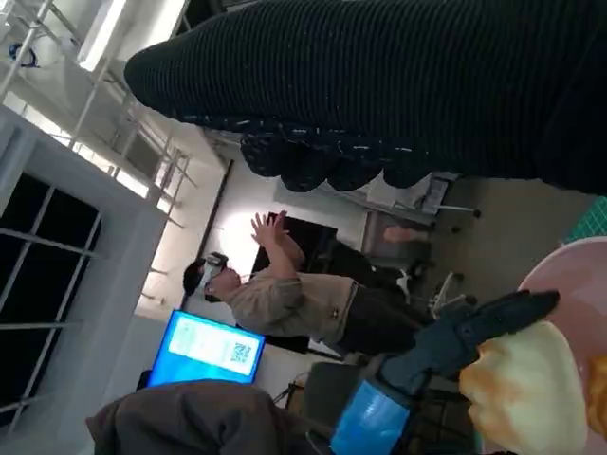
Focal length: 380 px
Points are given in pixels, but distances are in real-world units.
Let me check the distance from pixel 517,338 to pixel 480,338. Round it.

2 centimeters.

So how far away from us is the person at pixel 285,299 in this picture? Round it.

131 centimeters.

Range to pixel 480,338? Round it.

24 centimeters.

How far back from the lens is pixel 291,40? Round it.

9 centimeters.

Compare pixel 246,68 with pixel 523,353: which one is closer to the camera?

Pixel 246,68.

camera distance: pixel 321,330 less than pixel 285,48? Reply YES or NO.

NO.

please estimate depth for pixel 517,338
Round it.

24 centimeters.

